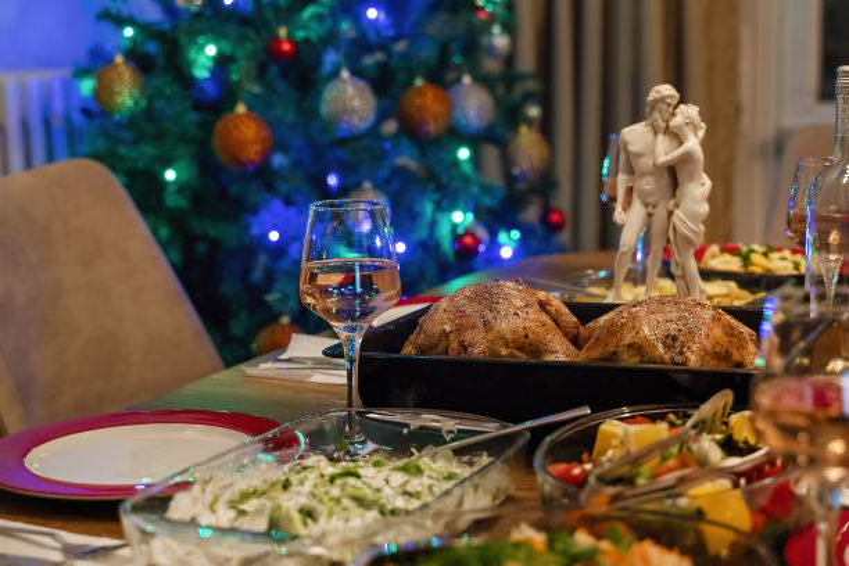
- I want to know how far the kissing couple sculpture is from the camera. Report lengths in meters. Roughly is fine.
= 1.6
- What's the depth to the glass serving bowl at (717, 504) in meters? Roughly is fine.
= 1.0
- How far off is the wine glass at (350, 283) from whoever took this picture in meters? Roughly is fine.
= 1.3
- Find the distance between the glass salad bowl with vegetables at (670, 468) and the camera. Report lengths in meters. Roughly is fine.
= 1.1
